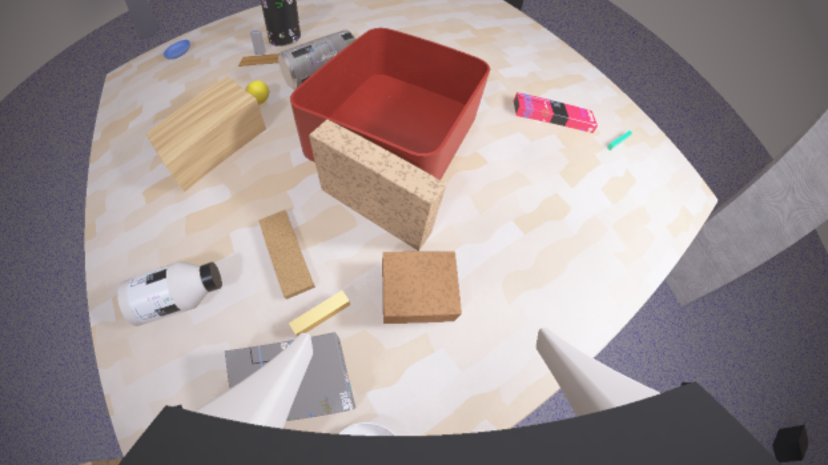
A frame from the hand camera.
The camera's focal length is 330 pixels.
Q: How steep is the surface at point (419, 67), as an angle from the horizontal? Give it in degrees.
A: 90 degrees
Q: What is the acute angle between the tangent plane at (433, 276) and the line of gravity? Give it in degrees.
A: 90 degrees
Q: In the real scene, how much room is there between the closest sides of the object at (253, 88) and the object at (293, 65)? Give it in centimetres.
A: 3.4 centimetres
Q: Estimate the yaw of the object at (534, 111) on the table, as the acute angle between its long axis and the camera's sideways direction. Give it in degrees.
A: 4 degrees
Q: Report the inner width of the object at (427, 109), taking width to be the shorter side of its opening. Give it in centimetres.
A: 18.2 centimetres
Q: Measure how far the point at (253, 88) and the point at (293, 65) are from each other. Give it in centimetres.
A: 6.9 centimetres
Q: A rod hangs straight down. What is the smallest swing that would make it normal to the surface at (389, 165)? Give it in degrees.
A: 0 degrees
